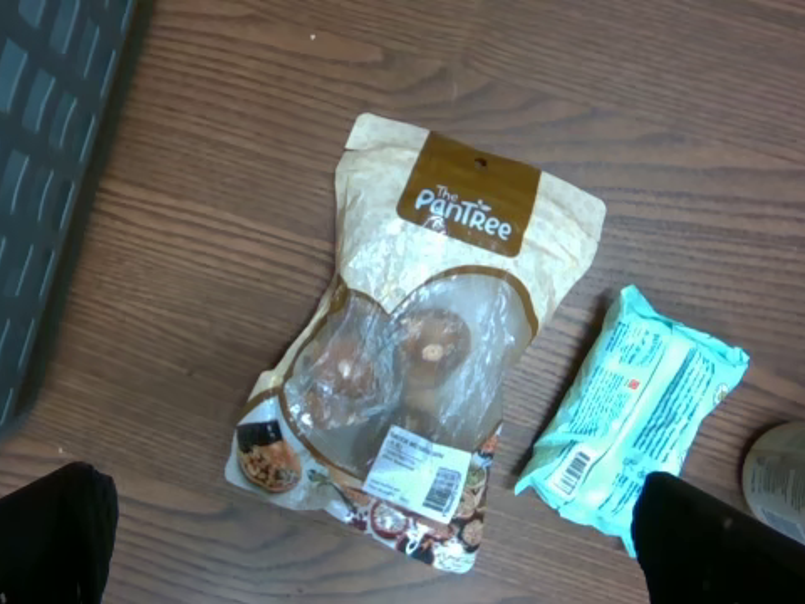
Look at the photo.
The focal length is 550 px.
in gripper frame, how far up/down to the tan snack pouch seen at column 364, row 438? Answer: 11.6 cm down
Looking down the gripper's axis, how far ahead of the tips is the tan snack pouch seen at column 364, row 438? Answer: 15.3 cm
